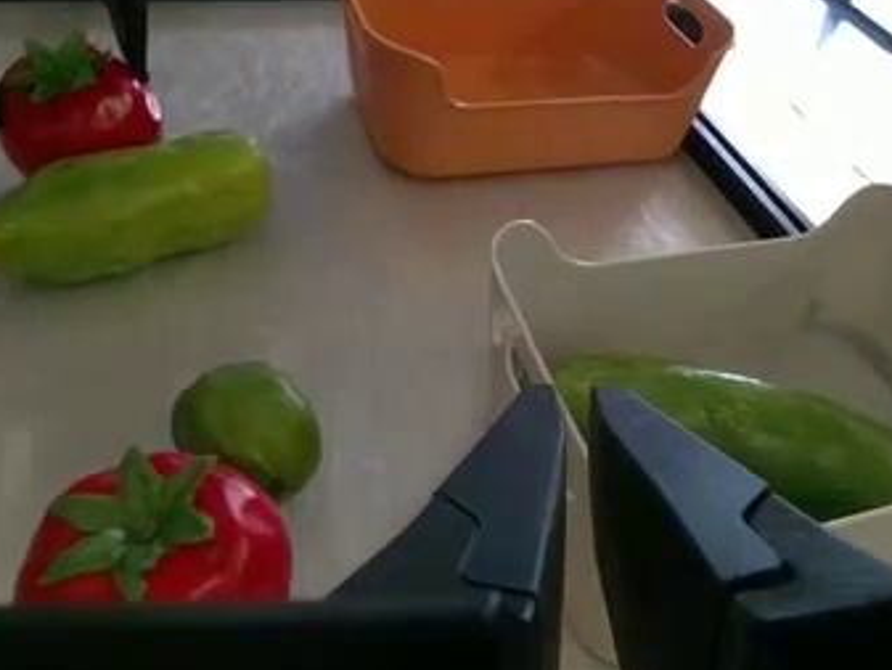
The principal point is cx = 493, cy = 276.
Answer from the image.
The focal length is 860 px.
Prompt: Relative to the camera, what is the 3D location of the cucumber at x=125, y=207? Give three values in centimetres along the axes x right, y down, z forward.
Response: (-15.5, -2.8, 34.7)

